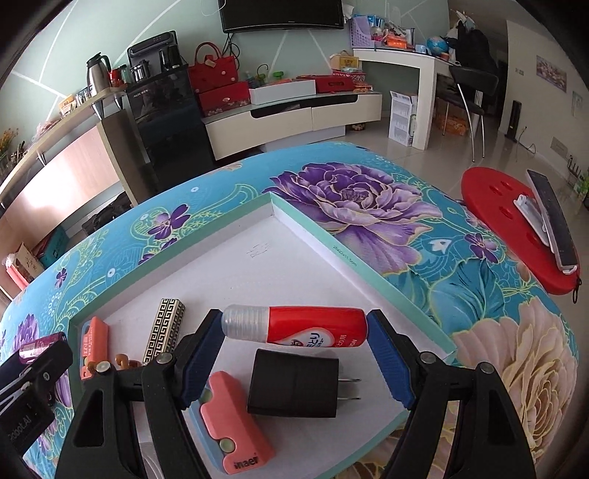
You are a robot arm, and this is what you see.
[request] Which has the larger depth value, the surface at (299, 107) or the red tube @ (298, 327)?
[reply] the surface at (299, 107)
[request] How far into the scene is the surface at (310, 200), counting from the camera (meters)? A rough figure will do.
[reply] 0.27m
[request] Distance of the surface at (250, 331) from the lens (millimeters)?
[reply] 105mm
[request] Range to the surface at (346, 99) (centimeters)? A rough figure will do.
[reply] 127cm
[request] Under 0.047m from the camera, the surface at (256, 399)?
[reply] nope
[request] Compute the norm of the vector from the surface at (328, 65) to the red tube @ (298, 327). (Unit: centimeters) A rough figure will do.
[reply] 198cm
